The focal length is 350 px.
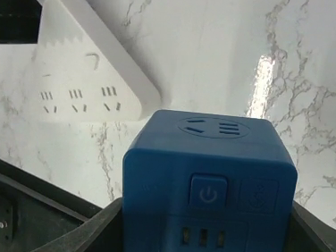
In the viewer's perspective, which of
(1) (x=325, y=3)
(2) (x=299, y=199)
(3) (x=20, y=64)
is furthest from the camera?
(3) (x=20, y=64)

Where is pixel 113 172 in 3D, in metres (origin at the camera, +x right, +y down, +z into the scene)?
(-0.057, 0.049, 0.378)

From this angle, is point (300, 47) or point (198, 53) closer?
point (300, 47)

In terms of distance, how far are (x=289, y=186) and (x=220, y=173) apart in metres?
0.024

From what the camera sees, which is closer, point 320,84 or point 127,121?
point 320,84

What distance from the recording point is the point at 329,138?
0.251 metres

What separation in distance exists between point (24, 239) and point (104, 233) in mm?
423

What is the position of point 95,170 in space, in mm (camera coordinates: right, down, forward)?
(-79, 49, 394)

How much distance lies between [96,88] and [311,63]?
7.44 inches

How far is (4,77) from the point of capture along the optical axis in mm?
462

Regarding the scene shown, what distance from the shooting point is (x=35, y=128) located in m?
0.441

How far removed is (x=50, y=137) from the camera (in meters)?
0.428

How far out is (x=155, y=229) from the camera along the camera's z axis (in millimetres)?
121

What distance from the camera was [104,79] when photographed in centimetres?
32.2

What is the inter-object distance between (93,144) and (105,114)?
6.3 cm

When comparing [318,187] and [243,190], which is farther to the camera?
[318,187]

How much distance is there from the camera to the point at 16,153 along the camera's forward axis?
1.542ft

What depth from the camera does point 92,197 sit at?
40.1 centimetres

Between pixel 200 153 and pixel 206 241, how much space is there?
3.2cm

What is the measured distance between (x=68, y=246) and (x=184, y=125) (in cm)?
6.9

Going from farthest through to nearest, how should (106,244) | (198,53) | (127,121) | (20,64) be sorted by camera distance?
(20,64) > (127,121) > (198,53) > (106,244)

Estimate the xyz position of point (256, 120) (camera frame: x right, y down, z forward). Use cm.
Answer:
(4.0, -0.2, 15.6)

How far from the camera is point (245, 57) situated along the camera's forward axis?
0.283m
